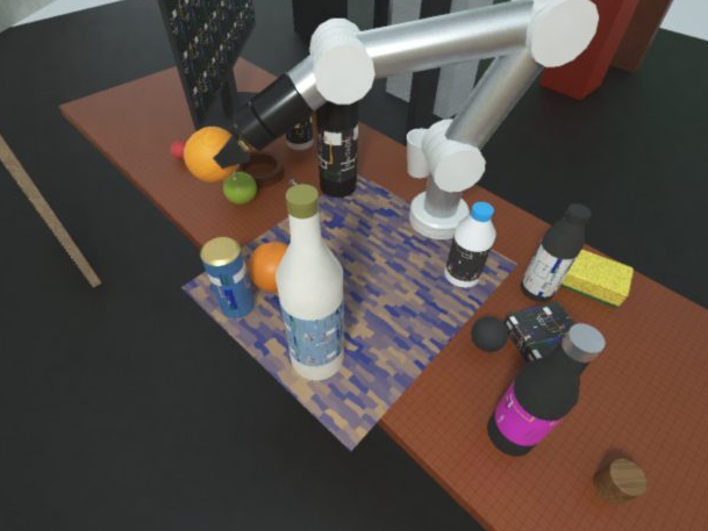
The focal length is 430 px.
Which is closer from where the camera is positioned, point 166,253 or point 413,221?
point 413,221

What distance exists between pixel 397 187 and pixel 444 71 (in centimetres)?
199.9

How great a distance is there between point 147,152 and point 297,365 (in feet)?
2.172

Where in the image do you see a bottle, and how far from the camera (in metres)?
(543, 393), 0.427 metres

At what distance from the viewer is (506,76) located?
589 millimetres

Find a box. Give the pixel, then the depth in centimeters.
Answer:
[538,329], 62.6 centimeters

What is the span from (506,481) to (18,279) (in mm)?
2105

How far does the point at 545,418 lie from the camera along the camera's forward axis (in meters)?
0.446

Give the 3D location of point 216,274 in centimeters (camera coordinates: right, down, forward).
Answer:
(-18.6, 1.2, 57.6)

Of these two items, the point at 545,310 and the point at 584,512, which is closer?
the point at 584,512

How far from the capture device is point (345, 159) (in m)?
0.793

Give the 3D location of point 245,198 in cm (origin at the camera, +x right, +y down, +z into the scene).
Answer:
(-20.7, -12.9, 81.1)

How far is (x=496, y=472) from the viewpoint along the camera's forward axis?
52.3 cm

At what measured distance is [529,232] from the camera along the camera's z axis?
801 millimetres

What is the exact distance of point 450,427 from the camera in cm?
55.8

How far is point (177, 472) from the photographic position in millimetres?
1330

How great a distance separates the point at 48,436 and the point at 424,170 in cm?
147.4

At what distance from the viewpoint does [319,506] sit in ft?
4.188
